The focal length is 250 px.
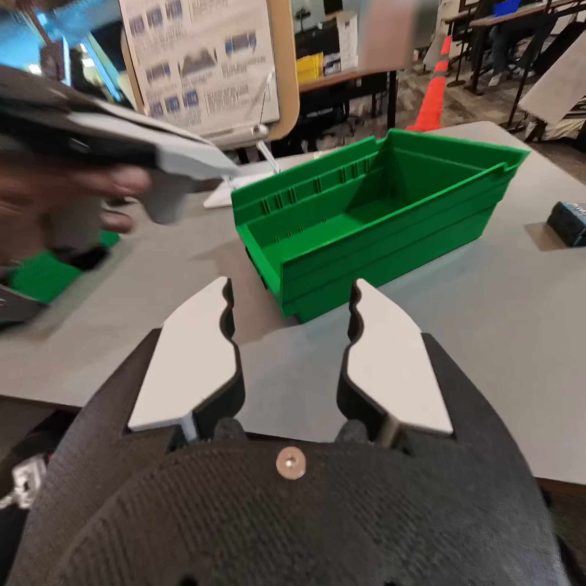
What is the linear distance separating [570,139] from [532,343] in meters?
2.698

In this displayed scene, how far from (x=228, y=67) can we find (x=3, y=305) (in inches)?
21.09

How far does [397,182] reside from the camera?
0.419 metres

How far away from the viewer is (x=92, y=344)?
1.119ft

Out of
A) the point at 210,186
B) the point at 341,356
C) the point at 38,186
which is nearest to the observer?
the point at 38,186

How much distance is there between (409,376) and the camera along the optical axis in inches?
2.93

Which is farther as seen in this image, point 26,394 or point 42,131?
point 26,394

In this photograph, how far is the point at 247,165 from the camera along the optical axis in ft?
2.571

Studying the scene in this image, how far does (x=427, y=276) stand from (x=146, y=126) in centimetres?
30.7

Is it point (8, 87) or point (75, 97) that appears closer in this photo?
point (8, 87)

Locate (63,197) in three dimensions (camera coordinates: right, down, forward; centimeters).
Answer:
(-13.7, -5.7, 14.7)

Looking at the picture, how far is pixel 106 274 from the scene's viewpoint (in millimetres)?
477

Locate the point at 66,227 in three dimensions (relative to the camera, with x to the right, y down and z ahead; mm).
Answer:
(-158, -46, 171)

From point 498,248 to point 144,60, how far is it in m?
0.680

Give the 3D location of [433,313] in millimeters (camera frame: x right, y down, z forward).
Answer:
(147, 21, 259)

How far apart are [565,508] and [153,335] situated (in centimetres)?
106.1

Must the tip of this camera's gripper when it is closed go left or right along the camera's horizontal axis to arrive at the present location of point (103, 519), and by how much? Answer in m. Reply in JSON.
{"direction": "left", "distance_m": 0.033}

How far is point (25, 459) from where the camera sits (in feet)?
1.027

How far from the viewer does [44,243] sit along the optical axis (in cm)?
17.4

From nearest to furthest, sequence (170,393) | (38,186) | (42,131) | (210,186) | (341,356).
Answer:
1. (170,393)
2. (42,131)
3. (38,186)
4. (341,356)
5. (210,186)

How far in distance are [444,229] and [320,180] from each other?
204 mm

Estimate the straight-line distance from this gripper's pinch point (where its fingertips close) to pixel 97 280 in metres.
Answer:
0.491

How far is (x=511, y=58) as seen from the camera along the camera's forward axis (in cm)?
330.0

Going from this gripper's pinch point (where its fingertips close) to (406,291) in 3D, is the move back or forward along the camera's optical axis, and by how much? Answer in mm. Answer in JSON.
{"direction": "forward", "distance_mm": 141}

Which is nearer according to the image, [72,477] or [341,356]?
[72,477]

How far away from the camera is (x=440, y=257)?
1.026 feet

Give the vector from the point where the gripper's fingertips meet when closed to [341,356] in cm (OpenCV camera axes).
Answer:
(4.9, 7.1, 10.1)
